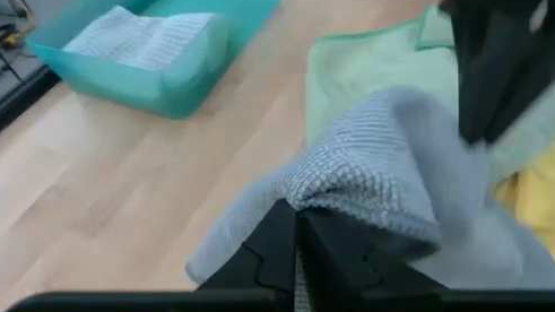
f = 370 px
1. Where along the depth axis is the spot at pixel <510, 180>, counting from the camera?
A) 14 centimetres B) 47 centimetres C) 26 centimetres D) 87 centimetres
C)
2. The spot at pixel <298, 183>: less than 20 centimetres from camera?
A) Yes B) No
A)
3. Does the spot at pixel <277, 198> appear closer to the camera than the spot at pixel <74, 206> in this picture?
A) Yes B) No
A)
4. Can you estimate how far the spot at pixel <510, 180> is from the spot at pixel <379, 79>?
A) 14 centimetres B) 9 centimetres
A)
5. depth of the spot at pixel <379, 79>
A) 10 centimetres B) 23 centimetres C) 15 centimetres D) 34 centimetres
D)
